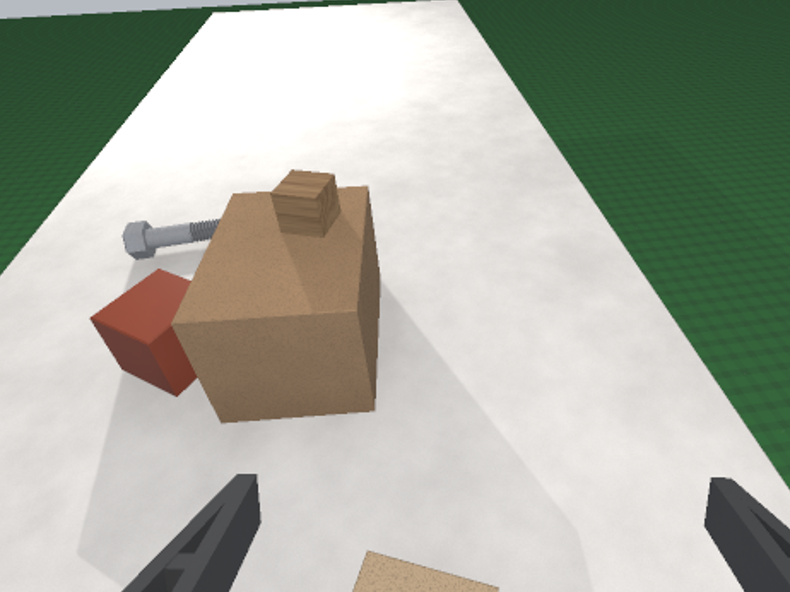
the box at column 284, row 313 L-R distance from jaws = 103 millimetres left
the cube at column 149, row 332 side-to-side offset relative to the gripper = 208 millimetres left
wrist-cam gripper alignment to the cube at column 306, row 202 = 102 millimetres left, 34 millimetres up
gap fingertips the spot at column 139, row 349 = 316 millimetres
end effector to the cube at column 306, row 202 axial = 232 millimetres
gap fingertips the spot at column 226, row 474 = 267 millimetres
